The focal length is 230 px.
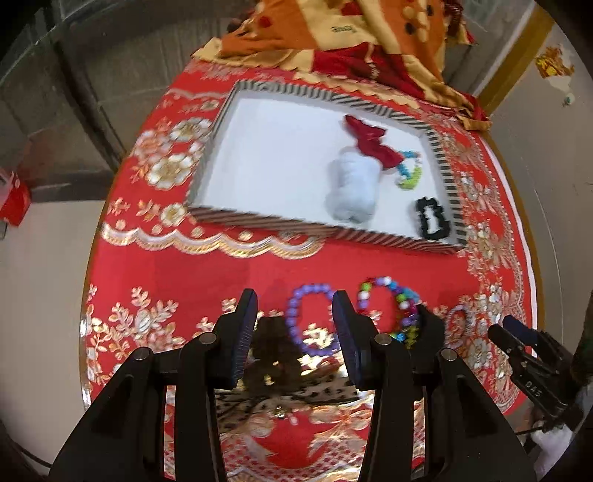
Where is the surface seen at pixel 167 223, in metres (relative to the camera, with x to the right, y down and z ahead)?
(-0.139, -0.021, 0.225)

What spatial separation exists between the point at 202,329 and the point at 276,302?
78mm

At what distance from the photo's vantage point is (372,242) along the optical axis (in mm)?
238

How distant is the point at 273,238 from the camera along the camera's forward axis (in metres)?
0.237

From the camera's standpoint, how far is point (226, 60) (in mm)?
353

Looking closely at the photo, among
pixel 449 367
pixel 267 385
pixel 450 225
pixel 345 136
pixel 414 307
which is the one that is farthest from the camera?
pixel 345 136

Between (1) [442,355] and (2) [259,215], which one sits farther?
(2) [259,215]

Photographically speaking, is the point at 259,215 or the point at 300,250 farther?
the point at 300,250

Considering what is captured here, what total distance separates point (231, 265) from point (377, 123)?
1.045 ft

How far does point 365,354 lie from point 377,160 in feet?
0.783

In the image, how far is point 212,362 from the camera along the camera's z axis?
6.9 cm

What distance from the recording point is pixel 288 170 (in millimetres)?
266

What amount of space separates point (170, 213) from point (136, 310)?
113mm

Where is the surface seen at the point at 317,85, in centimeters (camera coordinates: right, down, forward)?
(4.4, -29.0, 34.9)

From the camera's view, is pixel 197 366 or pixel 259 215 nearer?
pixel 197 366

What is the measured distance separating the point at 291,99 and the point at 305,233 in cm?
22.8

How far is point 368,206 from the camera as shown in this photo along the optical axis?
223mm

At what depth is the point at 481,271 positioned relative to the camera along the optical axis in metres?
0.264

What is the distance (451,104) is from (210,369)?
2.226 ft

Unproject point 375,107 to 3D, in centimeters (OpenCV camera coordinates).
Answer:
(13.1, -21.5, 30.2)

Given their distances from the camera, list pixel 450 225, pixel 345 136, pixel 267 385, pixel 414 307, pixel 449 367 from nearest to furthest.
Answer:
pixel 449 367 → pixel 267 385 → pixel 414 307 → pixel 450 225 → pixel 345 136

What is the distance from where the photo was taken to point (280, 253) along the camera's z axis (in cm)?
23.2

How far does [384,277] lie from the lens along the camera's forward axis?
0.754 ft
